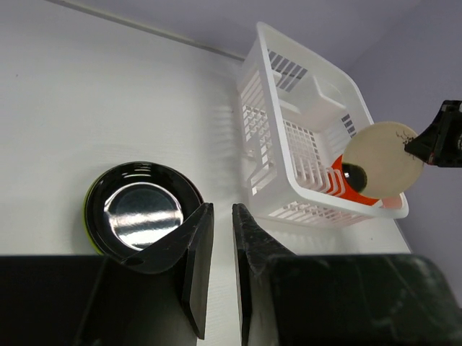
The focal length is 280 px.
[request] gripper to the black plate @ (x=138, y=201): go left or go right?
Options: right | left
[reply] left
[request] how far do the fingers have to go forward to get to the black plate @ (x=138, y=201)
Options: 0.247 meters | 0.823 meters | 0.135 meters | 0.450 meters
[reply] 0.135 meters
